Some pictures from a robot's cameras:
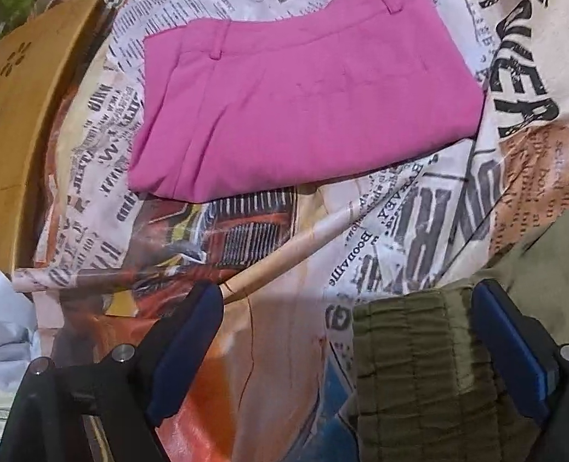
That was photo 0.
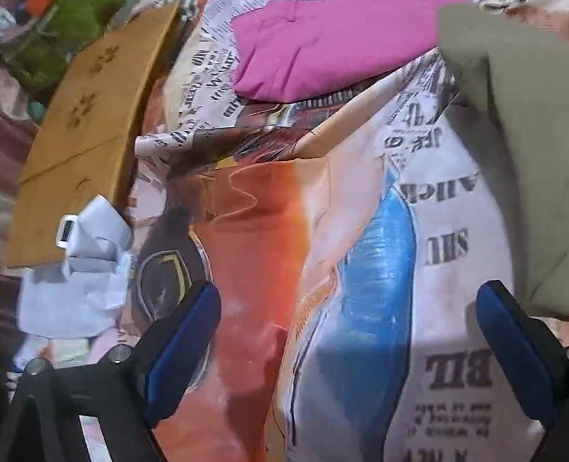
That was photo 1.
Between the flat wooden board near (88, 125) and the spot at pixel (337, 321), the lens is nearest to the spot at pixel (337, 321).
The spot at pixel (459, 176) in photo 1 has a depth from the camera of 6.3 in.
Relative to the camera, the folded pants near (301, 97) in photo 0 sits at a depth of 8.6 in.
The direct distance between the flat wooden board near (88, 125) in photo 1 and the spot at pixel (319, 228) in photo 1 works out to 17.6 in.
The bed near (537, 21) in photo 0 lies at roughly 6.0 in from the camera.
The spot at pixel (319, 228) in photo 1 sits 9.1 in from the camera.
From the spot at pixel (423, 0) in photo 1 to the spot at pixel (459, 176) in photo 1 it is 8.4 in.
